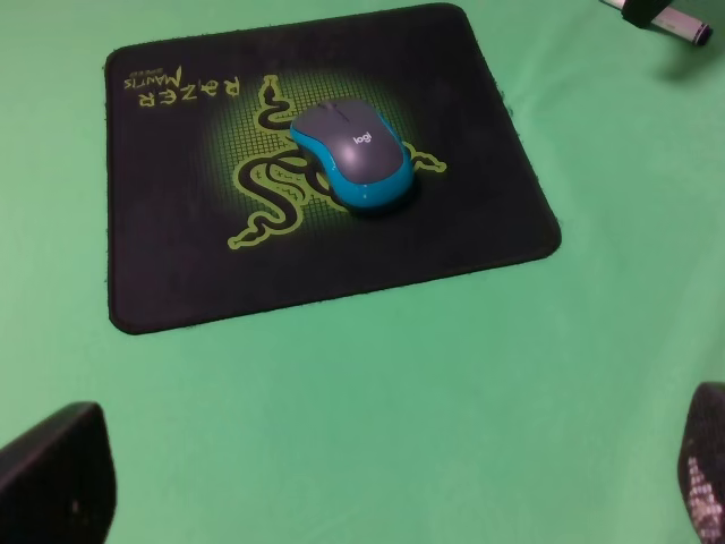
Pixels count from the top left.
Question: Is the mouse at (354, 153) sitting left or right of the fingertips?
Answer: For the mouse at (354, 153), it's left.

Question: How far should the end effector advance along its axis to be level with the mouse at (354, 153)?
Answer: Roughly 310 millimetres ahead of the tips.

